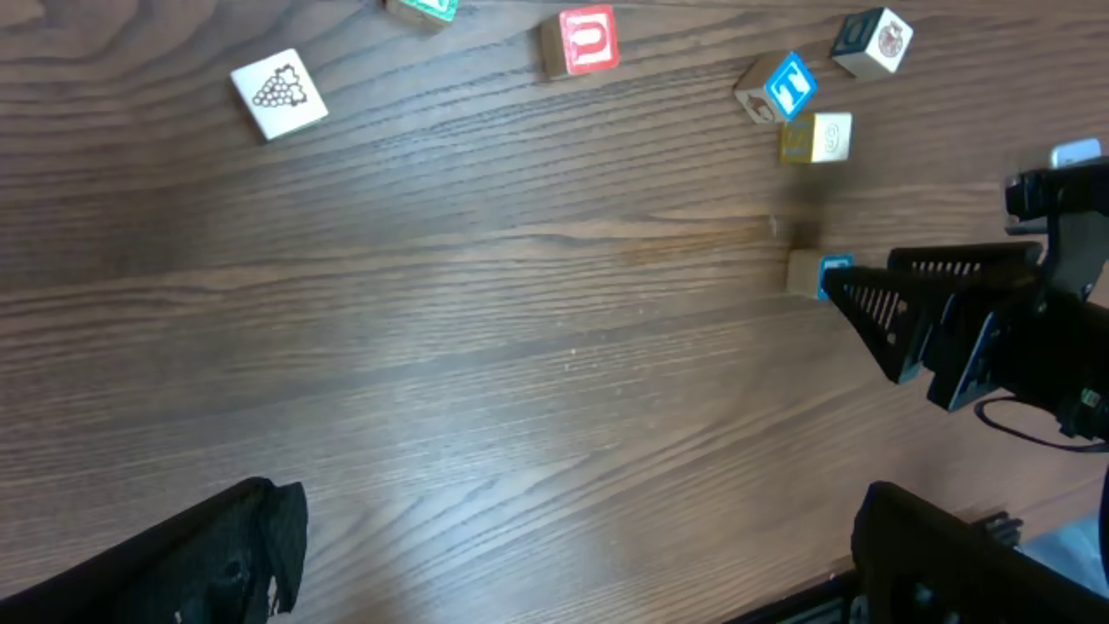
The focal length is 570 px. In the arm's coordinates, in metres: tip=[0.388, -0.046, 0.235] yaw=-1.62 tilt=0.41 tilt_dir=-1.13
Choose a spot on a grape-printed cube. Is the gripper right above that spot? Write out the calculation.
Grape-printed cube: at (279, 92)
Where the gripper would land: (396, 264)
Gap right in the picture ≈ -0.049 m
Gap up in the picture ≈ 0.086 m
Picture right, in the arm's axes = (cos(yaw), sin(yaw)) = (cos(-1.62), sin(-1.62)) = (-0.049, -0.999)
Picture up, in the arm's axes = (-sin(yaw), cos(yaw)) = (0.999, -0.049)
Move = gap right × picture right + gap up × picture up = -0.049 × (-0.049, -0.999) + 0.086 × (0.999, -0.049) = (0.088, 0.045) m
New position = tip + move = (0.388, -0.046) + (0.088, 0.045) = (0.476, -0.001) m
Length of the move = √(0.088² + 0.045²) = 0.099 m
Lined up (within 0.02 m)? 0.099 ≥ 0.02, so no
